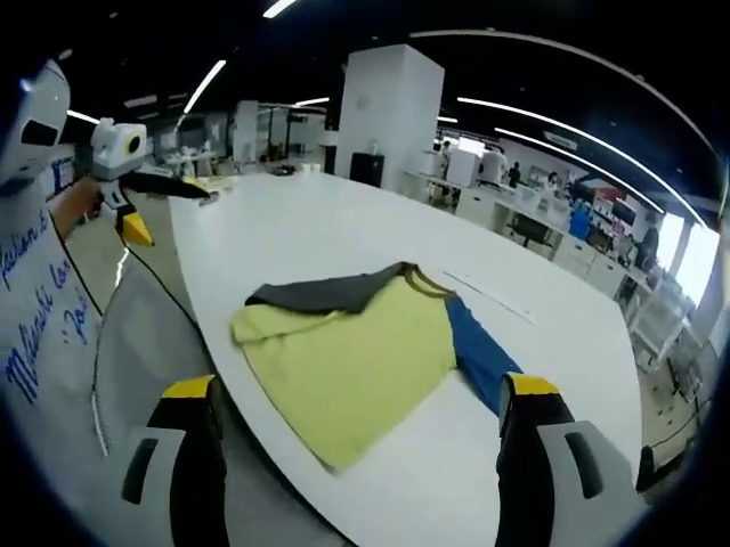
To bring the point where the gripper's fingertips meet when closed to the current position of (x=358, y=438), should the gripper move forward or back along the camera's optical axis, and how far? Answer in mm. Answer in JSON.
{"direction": "forward", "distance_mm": 116}

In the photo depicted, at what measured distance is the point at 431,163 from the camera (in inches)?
97.74

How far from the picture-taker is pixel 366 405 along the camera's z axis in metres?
0.287

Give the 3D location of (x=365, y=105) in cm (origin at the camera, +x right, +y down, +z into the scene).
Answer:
(6.8, -226.7, 267.3)

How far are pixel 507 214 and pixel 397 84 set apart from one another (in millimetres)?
2103

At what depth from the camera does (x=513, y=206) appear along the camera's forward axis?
6.408ft

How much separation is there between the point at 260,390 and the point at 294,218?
2.223ft

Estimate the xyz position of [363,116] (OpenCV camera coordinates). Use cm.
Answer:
(3.7, -212.0, 276.1)

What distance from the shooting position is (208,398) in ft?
0.234

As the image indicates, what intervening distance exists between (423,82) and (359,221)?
2.977 meters

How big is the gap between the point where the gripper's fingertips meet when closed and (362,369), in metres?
0.228

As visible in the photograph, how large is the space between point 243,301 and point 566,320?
81.5 cm

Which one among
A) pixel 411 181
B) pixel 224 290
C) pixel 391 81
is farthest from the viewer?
pixel 411 181

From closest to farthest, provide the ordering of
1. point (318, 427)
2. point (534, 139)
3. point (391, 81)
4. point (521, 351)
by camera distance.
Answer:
1. point (318, 427)
2. point (521, 351)
3. point (391, 81)
4. point (534, 139)

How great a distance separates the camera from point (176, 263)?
1.685 feet

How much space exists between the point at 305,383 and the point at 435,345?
0.226 metres

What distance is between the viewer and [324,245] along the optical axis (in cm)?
68.3

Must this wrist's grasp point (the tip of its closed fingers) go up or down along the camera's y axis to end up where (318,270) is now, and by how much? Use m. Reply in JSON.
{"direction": "up", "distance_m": 0.063}

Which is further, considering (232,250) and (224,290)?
(232,250)

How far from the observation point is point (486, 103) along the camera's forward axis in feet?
12.005

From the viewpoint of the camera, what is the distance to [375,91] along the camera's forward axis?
8.177 ft

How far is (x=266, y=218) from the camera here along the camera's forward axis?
0.826 m

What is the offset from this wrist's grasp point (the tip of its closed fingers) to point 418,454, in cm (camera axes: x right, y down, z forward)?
(5.9, 16.6, 10.2)

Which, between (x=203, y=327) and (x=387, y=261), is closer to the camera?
(x=203, y=327)

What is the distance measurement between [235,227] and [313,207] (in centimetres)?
34.8

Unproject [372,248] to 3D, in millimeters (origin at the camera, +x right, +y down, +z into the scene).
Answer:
(34, -73, 697)

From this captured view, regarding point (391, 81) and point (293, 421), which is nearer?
point (293, 421)
